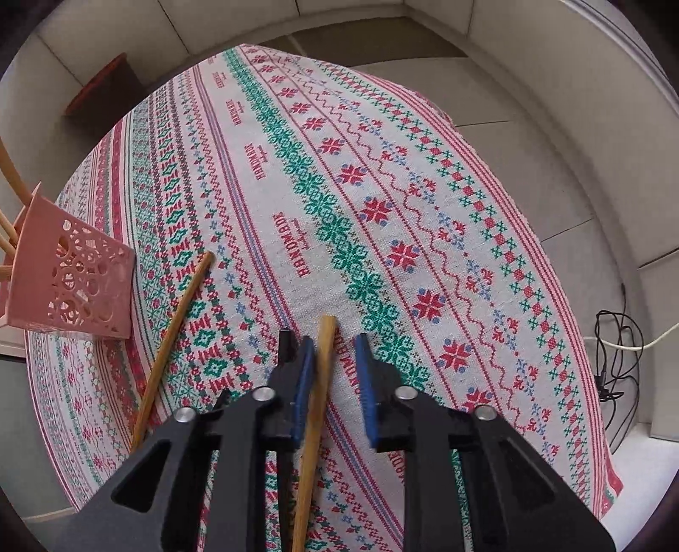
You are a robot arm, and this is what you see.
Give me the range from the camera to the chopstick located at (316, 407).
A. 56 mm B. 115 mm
B
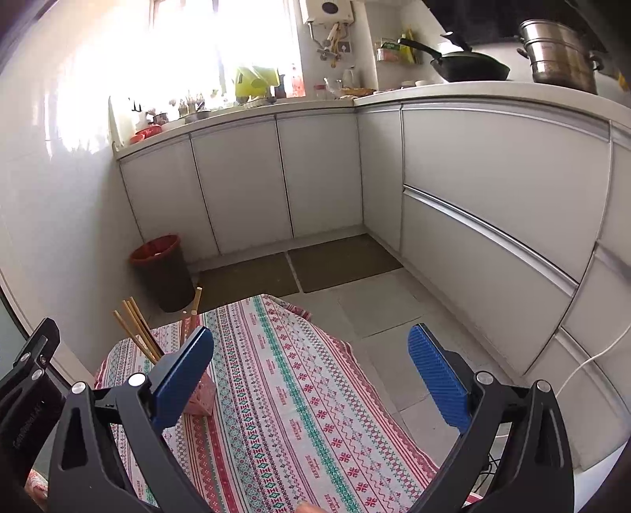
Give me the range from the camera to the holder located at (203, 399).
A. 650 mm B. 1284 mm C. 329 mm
C
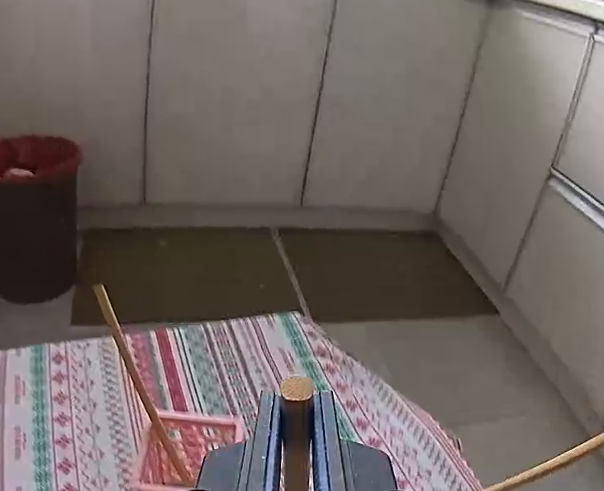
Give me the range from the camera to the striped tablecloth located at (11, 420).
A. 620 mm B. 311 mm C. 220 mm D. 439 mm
D
